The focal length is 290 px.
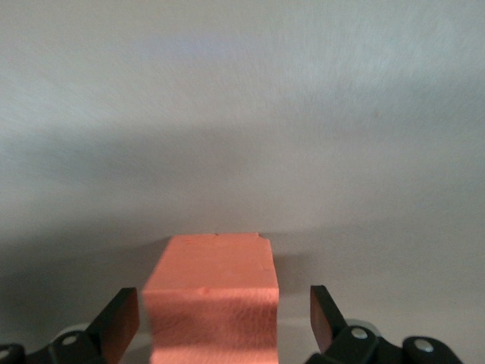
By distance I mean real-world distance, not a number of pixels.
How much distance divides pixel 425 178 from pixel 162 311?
16.4 centimetres

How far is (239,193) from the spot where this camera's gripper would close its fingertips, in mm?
56

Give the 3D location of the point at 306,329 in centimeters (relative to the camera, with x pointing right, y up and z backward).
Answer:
(4.4, -10.1, -20.2)

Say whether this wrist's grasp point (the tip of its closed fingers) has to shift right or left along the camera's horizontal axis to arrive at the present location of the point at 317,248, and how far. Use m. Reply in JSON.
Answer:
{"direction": "right", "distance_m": 0.057}

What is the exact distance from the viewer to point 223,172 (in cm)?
17.3

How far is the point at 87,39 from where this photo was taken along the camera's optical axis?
0.155m

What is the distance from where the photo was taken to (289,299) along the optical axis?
0.196 meters

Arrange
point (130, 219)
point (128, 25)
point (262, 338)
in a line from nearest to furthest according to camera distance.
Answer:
point (262, 338), point (128, 25), point (130, 219)

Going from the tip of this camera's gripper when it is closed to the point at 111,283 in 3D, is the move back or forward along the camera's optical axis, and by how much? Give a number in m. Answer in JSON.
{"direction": "forward", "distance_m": 0.026}

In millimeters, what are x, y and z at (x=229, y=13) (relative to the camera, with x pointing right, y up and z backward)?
(-8, 89, -153)

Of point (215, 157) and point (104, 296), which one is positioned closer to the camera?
point (215, 157)

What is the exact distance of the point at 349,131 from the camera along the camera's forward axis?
168 millimetres

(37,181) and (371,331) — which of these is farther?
(37,181)

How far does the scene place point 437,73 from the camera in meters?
0.161

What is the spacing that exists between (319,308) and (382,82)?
0.407 ft

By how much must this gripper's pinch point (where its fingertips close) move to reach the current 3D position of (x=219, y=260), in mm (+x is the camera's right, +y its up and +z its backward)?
(-2, 20, 13)

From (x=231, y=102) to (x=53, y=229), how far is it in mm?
135

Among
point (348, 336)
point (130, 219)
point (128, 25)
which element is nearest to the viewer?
point (348, 336)

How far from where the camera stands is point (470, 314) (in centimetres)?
20.1

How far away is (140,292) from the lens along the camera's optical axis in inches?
7.54

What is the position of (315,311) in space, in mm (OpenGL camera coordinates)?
(33, -60, -137)

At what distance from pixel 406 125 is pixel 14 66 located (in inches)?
8.67

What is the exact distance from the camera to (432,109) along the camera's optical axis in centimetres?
16.6

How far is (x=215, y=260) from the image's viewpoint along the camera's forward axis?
15.1 centimetres

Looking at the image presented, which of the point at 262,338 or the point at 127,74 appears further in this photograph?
the point at 127,74

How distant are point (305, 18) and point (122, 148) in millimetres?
123

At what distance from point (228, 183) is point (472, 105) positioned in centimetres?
14.7
